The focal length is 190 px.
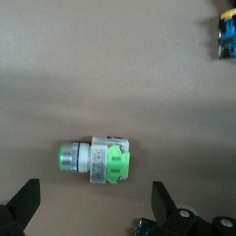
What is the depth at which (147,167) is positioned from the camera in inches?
7.92

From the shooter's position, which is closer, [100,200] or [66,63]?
[66,63]

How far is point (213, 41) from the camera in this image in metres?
0.181

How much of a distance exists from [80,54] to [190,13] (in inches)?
4.18

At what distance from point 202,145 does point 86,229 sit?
0.157 metres

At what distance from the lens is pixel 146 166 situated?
20.1cm

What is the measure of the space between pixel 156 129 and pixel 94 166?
0.073 metres

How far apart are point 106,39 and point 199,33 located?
0.087m

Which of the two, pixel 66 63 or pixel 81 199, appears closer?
pixel 66 63

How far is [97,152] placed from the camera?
164 mm

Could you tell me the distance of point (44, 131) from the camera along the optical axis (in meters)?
0.185

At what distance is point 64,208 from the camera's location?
0.667 ft

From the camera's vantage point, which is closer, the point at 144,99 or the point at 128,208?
the point at 144,99

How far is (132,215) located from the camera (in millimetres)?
212

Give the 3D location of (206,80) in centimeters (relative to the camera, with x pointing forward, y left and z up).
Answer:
(18.8, -8.5, 3.6)

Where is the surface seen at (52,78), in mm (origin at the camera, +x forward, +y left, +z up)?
(175, 61, 37)

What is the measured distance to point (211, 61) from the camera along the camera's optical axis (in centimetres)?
18.5

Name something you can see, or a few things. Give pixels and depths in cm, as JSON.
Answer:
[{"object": "green button", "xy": [94, 159], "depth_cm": 16.5}]
